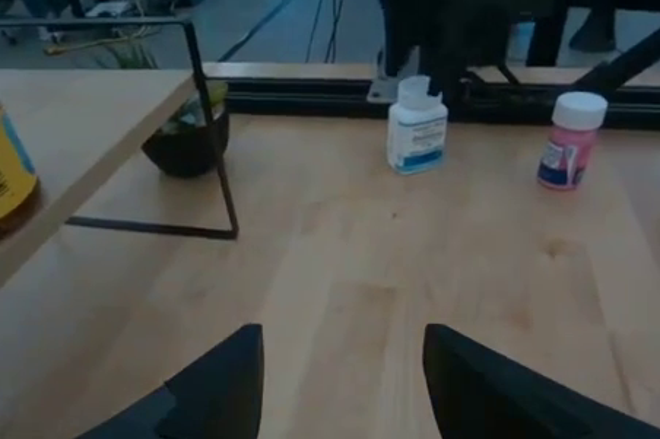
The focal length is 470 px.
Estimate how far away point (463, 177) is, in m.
0.461
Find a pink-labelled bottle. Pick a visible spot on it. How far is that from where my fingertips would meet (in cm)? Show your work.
Where the fingertips would meet: at (346, 347), depth ≈ 11.0 cm
Pink-labelled bottle: at (578, 115), depth ≈ 38.6 cm
Forward = object depth - fingertip depth = 38.6 - 11.0 = 27.6 cm
Right of the fingertips ≈ 21.8 cm
Down from the fingertips ≈ -14.2 cm
Total distance = sqrt(forward^2 + right^2 + down^2) = sqrt(27.6^2 + 21.8^2 + (-14.2)^2) = 37.9 cm
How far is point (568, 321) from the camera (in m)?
0.318
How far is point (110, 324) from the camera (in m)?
0.352
